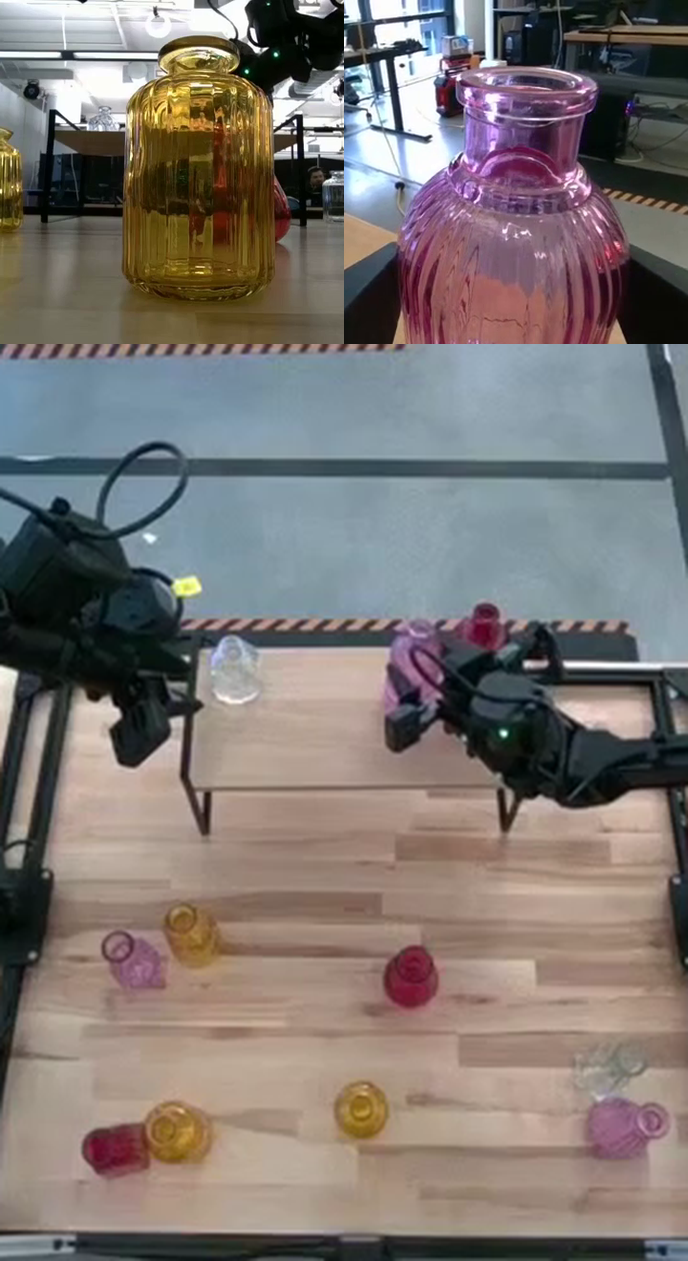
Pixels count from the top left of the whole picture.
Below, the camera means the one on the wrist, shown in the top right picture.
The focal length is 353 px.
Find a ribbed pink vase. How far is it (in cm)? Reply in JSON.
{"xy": [510, 271], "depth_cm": 7.8}
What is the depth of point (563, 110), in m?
0.075
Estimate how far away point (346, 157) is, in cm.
288.7
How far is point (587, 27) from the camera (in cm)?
271.6
